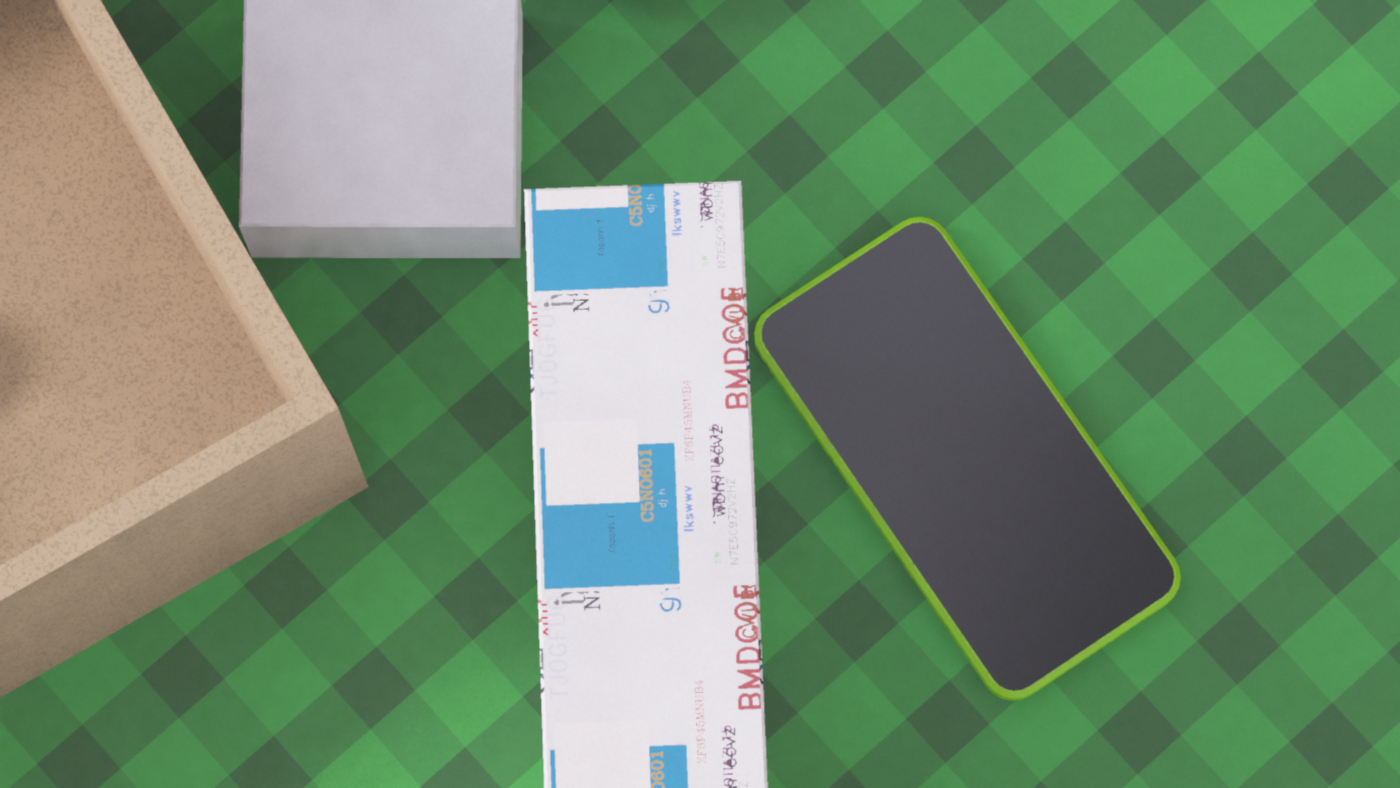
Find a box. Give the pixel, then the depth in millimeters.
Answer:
(381, 128), 1343 millimeters

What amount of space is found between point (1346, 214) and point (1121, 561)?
132 millimetres

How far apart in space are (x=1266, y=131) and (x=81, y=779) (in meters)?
0.41

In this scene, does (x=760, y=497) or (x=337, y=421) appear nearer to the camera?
(x=337, y=421)

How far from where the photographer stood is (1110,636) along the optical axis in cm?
134.7

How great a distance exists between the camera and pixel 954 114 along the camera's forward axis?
4.552ft

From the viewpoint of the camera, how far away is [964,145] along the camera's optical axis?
138.6cm

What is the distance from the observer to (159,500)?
1.24 m

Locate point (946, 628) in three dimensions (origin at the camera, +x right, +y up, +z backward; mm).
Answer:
(74, -71, -1355)

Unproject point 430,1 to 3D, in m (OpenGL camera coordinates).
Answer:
(-0.081, 0.118, -1.351)

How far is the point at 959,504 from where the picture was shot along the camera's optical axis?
135.4cm

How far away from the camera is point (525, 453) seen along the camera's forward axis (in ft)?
4.48

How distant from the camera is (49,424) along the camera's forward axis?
1364 mm

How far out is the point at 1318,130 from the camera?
1.39 metres

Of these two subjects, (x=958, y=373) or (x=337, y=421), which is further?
(x=958, y=373)

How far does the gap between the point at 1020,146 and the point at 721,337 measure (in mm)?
243

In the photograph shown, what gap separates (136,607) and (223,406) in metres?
0.07
